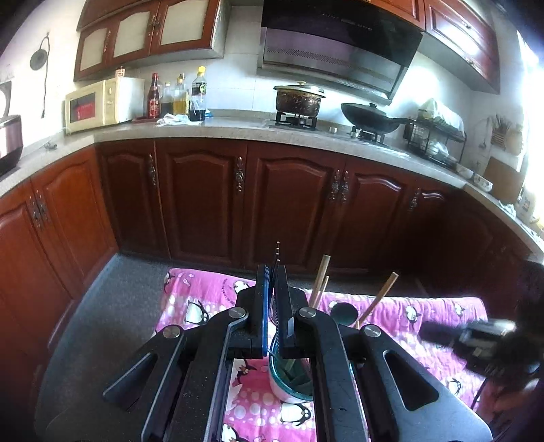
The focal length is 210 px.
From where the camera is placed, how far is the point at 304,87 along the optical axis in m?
0.782

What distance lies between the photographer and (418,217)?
90.8 centimetres

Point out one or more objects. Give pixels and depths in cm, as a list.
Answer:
- pink penguin cloth (204, 299): 37.0 cm
- utensil cup (289, 381): 21.7 cm

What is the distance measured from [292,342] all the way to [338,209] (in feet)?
2.938

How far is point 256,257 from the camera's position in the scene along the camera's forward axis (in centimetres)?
106.9

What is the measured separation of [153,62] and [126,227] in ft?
3.411

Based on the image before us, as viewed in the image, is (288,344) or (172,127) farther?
(172,127)

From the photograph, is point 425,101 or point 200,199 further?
point 425,101

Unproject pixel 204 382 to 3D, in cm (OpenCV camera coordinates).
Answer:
(-1.8, 4.5, 4.4)

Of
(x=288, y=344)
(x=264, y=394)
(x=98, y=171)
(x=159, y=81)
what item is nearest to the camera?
(x=288, y=344)

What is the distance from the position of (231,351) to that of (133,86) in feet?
4.692

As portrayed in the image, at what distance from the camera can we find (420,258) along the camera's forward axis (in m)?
1.064

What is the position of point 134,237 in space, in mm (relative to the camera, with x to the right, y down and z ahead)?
(-769, 89, 1023)

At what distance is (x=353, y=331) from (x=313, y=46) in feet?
4.319

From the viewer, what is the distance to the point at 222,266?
1.110m

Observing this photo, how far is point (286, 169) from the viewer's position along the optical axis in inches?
32.17

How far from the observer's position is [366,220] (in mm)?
930

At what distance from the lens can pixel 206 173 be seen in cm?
82.8
